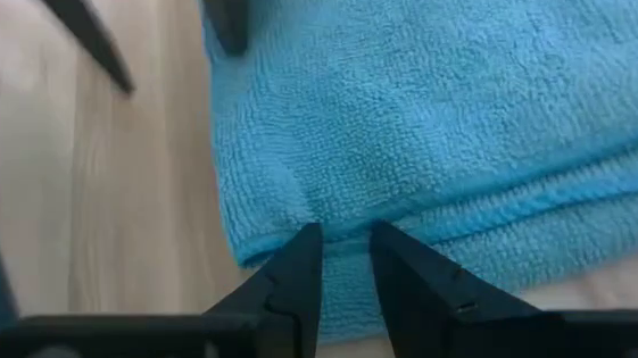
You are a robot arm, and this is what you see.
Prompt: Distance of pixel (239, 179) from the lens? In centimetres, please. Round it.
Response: Pixel (239, 179) sits about 11cm away.

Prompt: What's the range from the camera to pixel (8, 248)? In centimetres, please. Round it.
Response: About 14cm.

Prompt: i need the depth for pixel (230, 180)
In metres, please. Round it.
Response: I'd say 0.11m.

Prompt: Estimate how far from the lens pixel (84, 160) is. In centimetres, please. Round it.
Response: 15cm or so.

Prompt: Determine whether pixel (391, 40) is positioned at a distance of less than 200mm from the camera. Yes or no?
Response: yes

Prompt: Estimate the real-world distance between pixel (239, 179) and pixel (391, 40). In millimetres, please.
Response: My estimate is 68mm.

